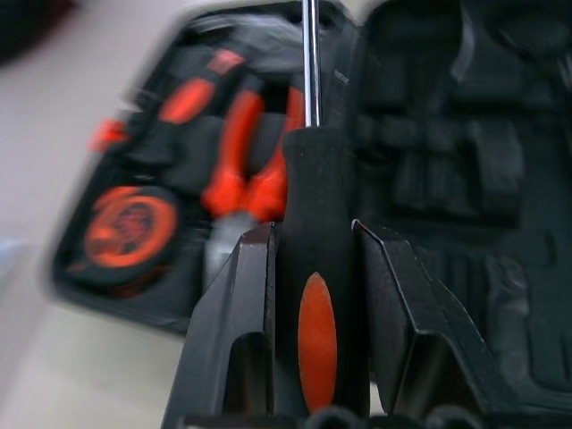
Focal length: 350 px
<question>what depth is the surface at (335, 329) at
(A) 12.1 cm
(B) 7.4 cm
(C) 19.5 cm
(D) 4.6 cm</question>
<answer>(B)</answer>
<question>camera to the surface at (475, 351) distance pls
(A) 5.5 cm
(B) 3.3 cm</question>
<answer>(A)</answer>
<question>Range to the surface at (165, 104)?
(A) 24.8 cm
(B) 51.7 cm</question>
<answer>(A)</answer>
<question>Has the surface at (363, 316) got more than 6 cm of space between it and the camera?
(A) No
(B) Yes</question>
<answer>(B)</answer>
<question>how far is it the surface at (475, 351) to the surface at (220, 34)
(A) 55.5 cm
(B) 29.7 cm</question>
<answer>(B)</answer>
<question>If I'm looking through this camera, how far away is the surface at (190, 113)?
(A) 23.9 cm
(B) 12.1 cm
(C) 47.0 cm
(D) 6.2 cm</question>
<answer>(A)</answer>
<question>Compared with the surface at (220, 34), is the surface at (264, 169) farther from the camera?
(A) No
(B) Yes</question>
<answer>(A)</answer>
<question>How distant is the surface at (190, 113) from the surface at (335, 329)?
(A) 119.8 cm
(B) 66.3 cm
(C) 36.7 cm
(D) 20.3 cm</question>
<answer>(D)</answer>
